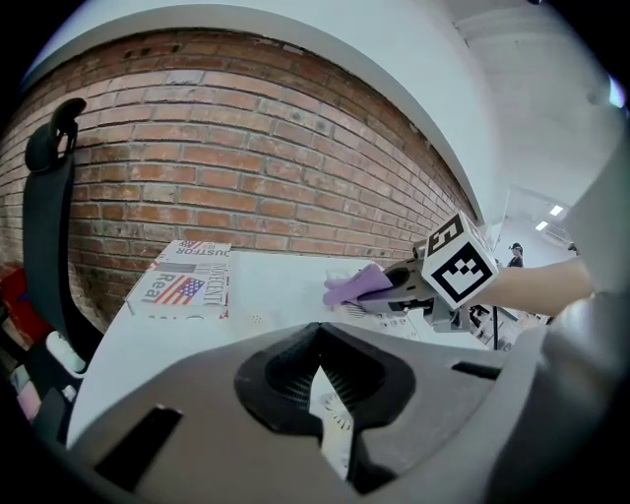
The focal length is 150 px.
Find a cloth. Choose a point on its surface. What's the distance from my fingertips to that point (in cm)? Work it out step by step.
Where the fingertips would meet: pixel (326, 319), depth ≈ 11.0 cm
Cloth: pixel (354, 286), depth ≈ 22.9 cm
Forward = object depth − fingertip depth = 22.9 − 11.0 = 11.9 cm
Right of the fingertips ≈ 5.3 cm
Down from the fingertips ≈ 0.4 cm
Distance = √(forward² + right² + down²) = √(11.9² + 5.3² + 0.4²) = 13.0 cm
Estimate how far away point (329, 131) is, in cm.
41.5
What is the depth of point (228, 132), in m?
0.311
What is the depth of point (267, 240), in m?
0.487
